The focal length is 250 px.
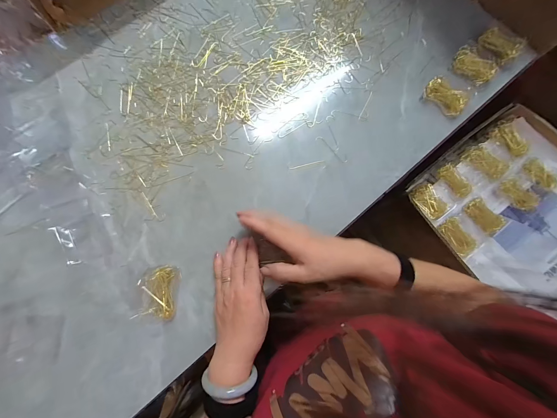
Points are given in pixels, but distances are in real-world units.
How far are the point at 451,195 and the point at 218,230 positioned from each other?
1.537 feet

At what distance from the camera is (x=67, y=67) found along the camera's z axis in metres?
0.444

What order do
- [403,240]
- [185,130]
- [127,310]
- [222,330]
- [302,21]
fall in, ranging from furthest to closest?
1. [403,240]
2. [302,21]
3. [185,130]
4. [127,310]
5. [222,330]

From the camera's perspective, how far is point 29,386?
0.347 m

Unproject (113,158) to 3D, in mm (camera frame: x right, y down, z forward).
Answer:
(-266, -81, 408)

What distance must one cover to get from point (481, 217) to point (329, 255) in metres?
0.377

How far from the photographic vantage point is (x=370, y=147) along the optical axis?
43.5 cm

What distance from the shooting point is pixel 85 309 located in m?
0.363

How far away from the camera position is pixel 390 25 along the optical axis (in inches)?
18.89

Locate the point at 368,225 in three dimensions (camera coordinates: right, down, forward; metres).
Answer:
(0.268, 0.050, 0.754)

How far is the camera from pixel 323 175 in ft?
1.355

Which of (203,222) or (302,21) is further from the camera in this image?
(302,21)

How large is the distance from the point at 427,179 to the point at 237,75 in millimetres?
423

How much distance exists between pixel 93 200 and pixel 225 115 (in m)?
0.248

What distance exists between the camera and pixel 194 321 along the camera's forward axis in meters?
0.364

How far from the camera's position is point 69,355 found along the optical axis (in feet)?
1.153

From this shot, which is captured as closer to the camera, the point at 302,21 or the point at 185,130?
the point at 185,130

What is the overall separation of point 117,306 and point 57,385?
12.4 centimetres

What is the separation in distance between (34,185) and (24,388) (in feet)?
0.956

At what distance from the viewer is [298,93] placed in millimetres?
444

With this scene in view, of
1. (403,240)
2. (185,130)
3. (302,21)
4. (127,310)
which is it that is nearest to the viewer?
(127,310)

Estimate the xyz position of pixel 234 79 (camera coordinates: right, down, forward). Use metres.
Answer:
(-0.077, -0.227, 0.444)
